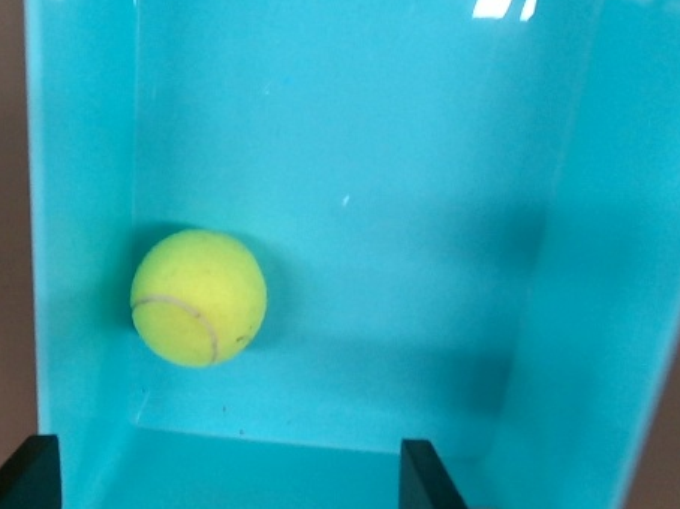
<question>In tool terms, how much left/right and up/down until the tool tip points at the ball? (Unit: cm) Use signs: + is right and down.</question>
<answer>(-2.0, -2.7)</answer>
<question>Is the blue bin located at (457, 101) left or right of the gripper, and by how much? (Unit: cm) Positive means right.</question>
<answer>9.4</answer>
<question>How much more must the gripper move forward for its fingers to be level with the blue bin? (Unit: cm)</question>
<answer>10.8</answer>
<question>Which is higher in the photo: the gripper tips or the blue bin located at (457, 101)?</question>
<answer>the blue bin located at (457, 101)</answer>
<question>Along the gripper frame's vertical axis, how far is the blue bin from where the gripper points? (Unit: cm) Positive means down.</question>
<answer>-11.1</answer>
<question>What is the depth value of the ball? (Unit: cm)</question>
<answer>24.4</answer>
